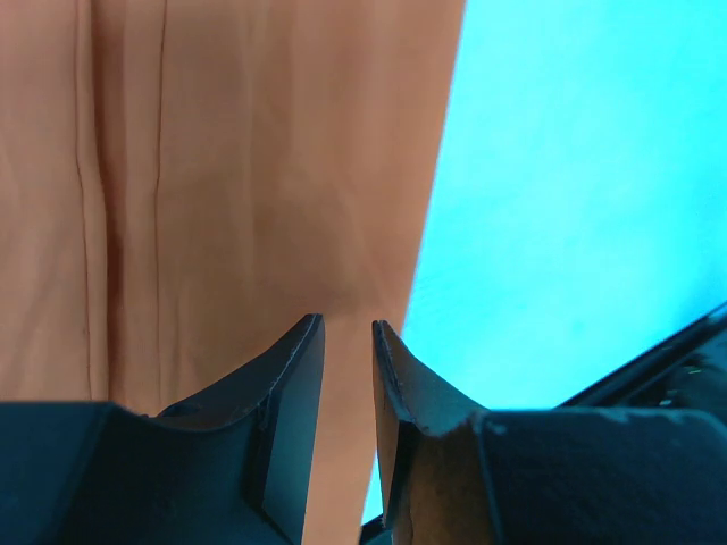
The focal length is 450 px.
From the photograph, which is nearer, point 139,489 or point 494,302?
point 139,489

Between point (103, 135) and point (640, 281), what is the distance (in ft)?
0.961

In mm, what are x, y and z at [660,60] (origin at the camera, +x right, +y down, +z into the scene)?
(142, -103, 209)

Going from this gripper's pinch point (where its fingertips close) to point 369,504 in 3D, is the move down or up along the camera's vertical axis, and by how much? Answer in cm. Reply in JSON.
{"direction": "down", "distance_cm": 10.5}

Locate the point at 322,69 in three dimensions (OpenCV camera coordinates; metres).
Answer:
(-0.012, -0.065, 0.140)

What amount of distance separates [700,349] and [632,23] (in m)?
0.266

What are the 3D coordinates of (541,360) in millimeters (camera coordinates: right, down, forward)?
(105, 48, 259)

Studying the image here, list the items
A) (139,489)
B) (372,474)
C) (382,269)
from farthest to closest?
(372,474)
(382,269)
(139,489)

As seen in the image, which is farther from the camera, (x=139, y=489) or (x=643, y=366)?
(x=643, y=366)

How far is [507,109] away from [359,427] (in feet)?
0.506

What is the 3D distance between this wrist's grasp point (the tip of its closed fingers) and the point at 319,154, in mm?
59

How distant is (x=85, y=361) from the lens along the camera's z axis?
141 millimetres

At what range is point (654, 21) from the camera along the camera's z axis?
19.7 cm

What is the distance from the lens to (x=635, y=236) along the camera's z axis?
0.255m

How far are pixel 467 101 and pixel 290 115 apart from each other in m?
0.071

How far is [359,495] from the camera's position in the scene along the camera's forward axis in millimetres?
230

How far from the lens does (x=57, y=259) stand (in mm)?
126

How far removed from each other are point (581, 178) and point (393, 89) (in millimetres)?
115

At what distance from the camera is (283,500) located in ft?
0.274

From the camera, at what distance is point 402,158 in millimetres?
166

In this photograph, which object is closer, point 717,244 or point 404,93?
point 404,93

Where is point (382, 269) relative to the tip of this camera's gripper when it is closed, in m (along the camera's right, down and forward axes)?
(0.013, -0.020, 0.031)

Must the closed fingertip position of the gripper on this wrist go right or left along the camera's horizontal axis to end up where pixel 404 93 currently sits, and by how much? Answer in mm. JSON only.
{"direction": "right", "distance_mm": 20}

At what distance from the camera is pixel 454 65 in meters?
0.161

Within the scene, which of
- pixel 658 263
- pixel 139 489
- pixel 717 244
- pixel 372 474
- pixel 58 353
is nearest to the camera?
pixel 139 489

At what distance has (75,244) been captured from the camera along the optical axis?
0.417 feet

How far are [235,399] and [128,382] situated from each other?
91 mm
